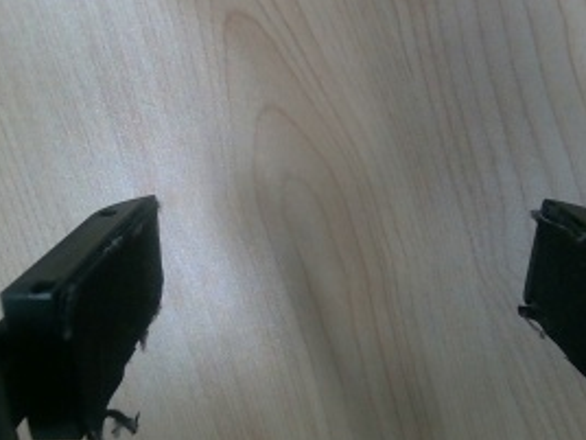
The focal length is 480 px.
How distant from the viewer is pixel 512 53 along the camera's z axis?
0.461 feet

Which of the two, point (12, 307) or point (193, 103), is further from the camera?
point (193, 103)

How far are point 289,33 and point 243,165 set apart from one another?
4.2 cm

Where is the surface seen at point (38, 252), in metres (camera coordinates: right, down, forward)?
(-0.080, 0.010, 0.150)

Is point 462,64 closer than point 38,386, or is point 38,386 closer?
point 38,386

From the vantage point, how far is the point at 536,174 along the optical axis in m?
0.14

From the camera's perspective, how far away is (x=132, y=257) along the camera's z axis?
0.280ft

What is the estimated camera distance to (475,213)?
14.6 centimetres

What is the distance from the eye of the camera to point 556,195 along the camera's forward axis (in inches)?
5.72

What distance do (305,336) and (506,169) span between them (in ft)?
0.27

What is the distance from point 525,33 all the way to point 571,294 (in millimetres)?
92

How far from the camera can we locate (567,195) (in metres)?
0.14

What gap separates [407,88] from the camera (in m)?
0.14

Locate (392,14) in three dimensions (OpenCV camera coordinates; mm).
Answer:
(30, -62, 140)

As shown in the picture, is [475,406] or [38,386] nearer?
[38,386]

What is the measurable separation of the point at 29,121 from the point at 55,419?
0.11 m

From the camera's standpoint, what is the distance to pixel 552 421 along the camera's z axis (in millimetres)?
153
